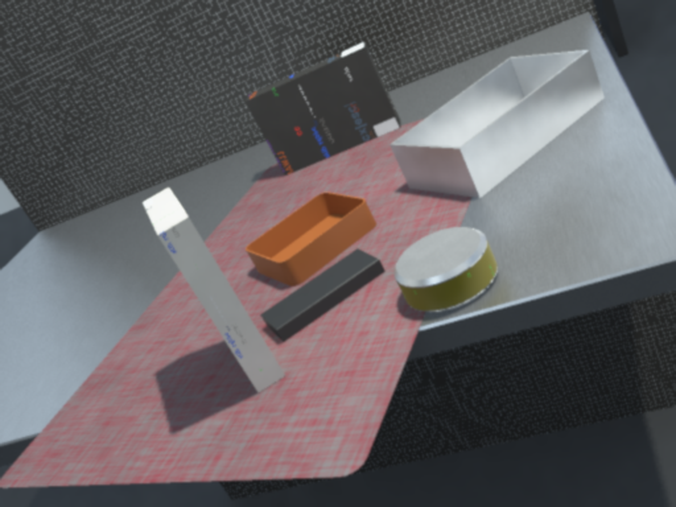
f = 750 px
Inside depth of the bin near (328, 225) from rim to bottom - 1.2 inches
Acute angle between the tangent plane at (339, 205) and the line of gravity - 0 degrees
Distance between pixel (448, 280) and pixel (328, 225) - 12.0 inches
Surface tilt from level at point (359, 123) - 90 degrees
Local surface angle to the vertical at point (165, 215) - 90 degrees
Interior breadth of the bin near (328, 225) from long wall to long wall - 3.8 inches
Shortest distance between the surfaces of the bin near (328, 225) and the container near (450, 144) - 2.7 inches
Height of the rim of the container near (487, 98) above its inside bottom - 2.2 inches
